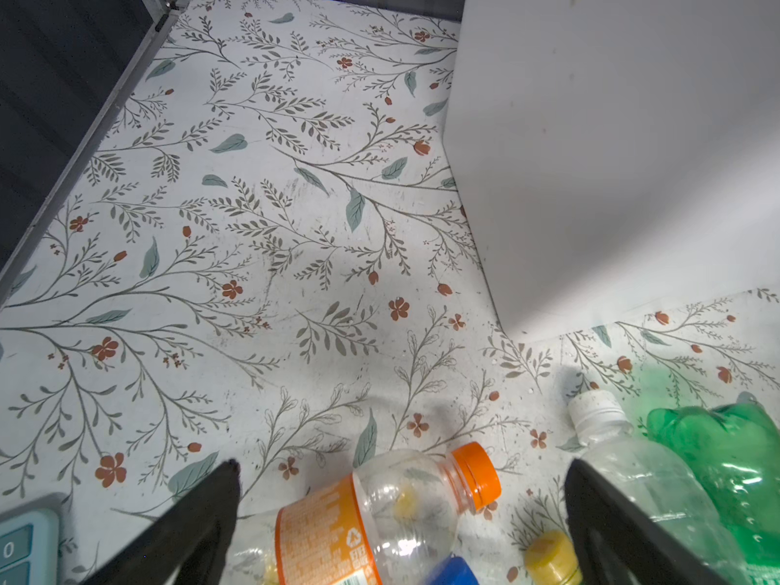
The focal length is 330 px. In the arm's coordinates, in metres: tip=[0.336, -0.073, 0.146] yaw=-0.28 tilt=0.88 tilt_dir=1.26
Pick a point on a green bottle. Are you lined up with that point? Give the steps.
Green bottle: pixel (727, 441)
Going straight down, the gripper lands at: (390, 466)
Offset right in the image ~ 0.191 m
Offset up in the image ~ 0.010 m
Image right, in the arm's axes = (cos(yaw), sin(yaw)) = (cos(-0.28), sin(-0.28)) = (0.961, -0.276)
Image up, in the arm's axes = (-sin(yaw), cos(yaw)) = (0.276, 0.961)
Move = offset right * image right + offset up * image up = 0.191 * (0.961, -0.276) + 0.010 * (0.276, 0.961) = (0.186, -0.043) m
Target = tip + move = (0.336, -0.073) + (0.186, -0.043) = (0.522, -0.116) m
Length of the move = sqrt(0.186**2 + (-0.043)**2) = 0.191 m
Lined up (within 0.02 m)? 0.191 >= 0.02, so no
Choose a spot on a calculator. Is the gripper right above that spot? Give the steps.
Calculator: pixel (25, 559)
Going straight down, the gripper lands at: (390, 466)
Offset right in the image ~ -0.195 m
Offset up in the image ~ -0.043 m
Image right, in the arm's axes = (cos(yaw), sin(yaw)) = (cos(-0.28), sin(-0.28)) = (0.961, -0.276)
Image up, in the arm's axes = (-sin(yaw), cos(yaw)) = (0.276, 0.961)
Move = offset right * image right + offset up * image up = -0.195 * (0.961, -0.276) + (-0.043) * (0.276, 0.961) = (-0.199, 0.012) m
Target = tip + move = (0.336, -0.073) + (-0.199, 0.012) = (0.137, -0.061) m
Length of the move = sqrt((-0.199)**2 + 0.012**2) = 0.199 m
Lined up (within 0.02 m)? 0.199 >= 0.02, so no
